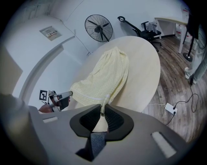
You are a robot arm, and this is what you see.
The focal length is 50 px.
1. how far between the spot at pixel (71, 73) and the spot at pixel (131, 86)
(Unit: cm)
132.8 cm
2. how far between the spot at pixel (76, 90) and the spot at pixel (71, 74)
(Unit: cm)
111.3 cm
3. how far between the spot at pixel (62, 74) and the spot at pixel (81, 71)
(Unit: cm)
69.9 cm
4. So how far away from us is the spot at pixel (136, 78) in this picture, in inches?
That's 6.2 in.
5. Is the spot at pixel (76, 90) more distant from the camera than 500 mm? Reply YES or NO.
NO
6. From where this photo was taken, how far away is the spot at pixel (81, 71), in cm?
The spot at pixel (81, 71) sits about 61.6 cm away.
